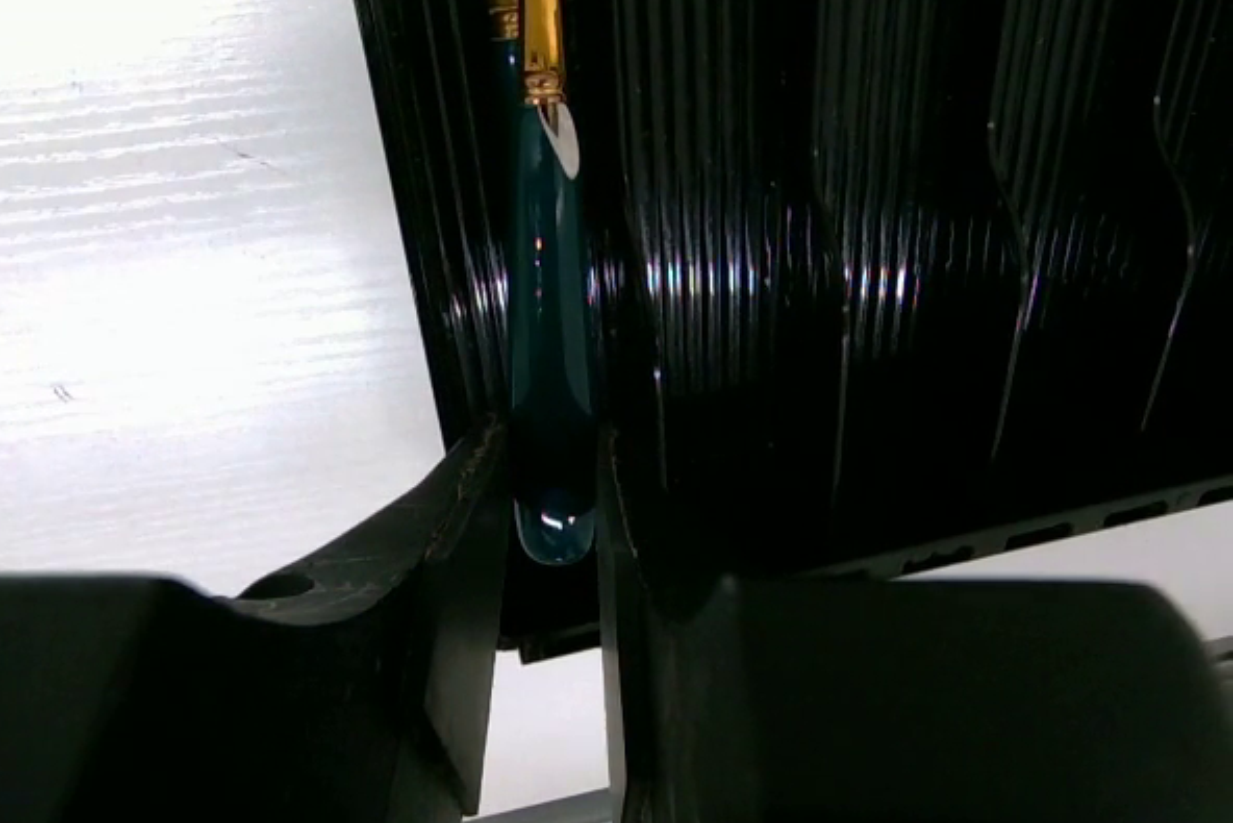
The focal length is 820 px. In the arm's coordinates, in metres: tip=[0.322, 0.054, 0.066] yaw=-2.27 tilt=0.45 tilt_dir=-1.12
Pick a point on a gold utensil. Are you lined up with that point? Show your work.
Gold utensil: pixel (548, 307)
Going straight down, the gripper lands at: (521, 320)
Error right in the picture ≈ -0.001 m
Error up in the picture ≈ 0.027 m
Picture right, in the arm's axes = (cos(yaw), sin(yaw)) = (cos(-2.27), sin(-2.27)) = (-0.644, -0.765)
Picture up, in the arm's axes = (-sin(yaw), cos(yaw)) = (0.765, -0.644)
Move = error right × picture right + error up × picture up = -0.001 × (-0.644, -0.765) + 0.027 × (0.765, -0.644) = (0.021, -0.017) m
New position = tip + move = (0.322, 0.054) + (0.021, -0.017) = (0.343, 0.037) m
Distance to move = √(0.021² + (-0.017)²) = 0.027 m
Lined up (within 0.02 m)? 0.027 ≥ 0.02, so no
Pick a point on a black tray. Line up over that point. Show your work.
Black tray: pixel (838, 151)
Going straight down, the gripper lands at: (521, 320)
Error right in the picture ≈ 0.072 m
Error up in the picture ≈ 0.037 m
Picture right, in the arm's axes = (cos(yaw), sin(yaw)) = (cos(-2.27), sin(-2.27)) = (-0.644, -0.765)
Picture up, in the arm's axes = (-sin(yaw), cos(yaw)) = (0.765, -0.644)
Move = error right × picture right + error up × picture up = 0.072 × (-0.644, -0.765) + 0.037 × (0.765, -0.644) = (-0.018, -0.079) m
New position = tip + move = (0.322, 0.054) + (-0.018, -0.079) = (0.304, -0.025) m
Distance to move = √((-0.018)² + (-0.079)²) = 0.081 m
Lined up to begin with (within 0.02 m)? 0.081 ≥ 0.02, so no
